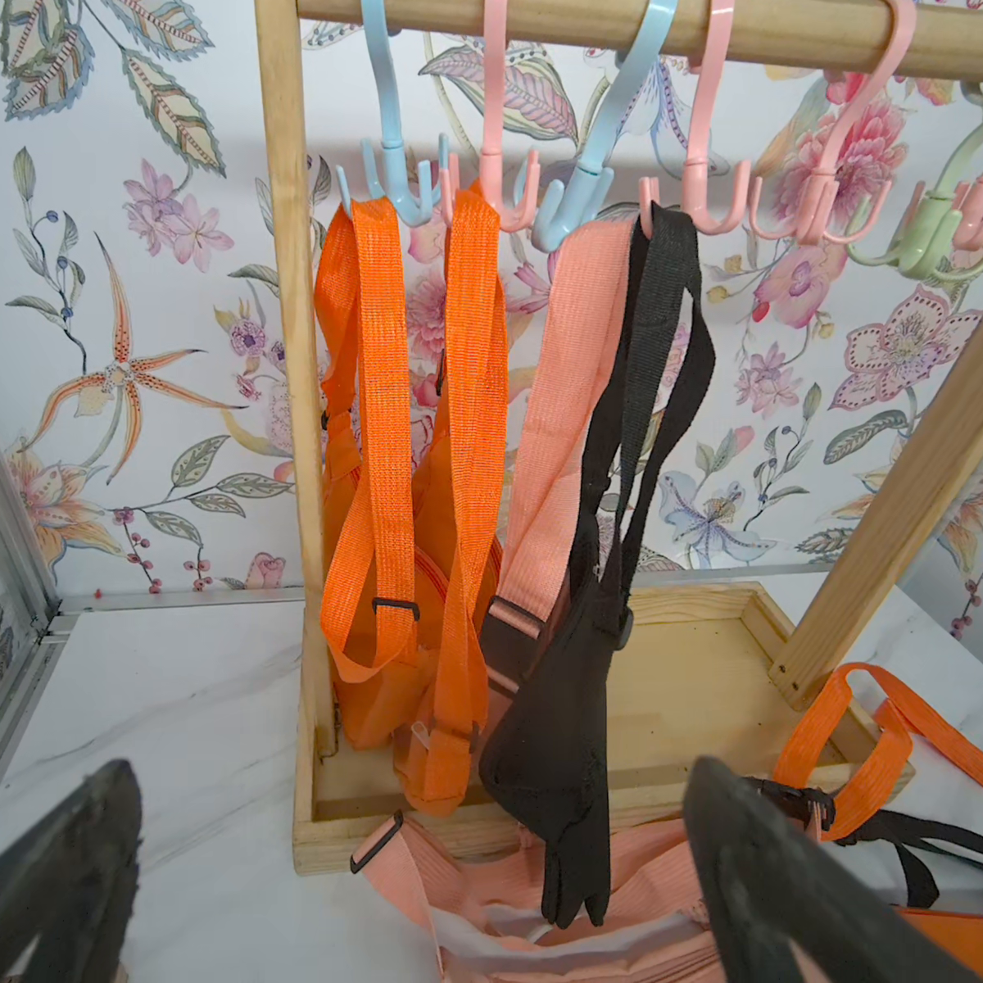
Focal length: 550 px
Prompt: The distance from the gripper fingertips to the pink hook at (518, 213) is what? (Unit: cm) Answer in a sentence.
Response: Distance from the claw tips to the pink hook at (518, 213) is estimated at 27.8 cm.

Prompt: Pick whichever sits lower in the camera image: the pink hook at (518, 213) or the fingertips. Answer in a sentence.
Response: The fingertips are lower in the camera image.

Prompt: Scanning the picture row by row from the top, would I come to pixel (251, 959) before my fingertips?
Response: No.

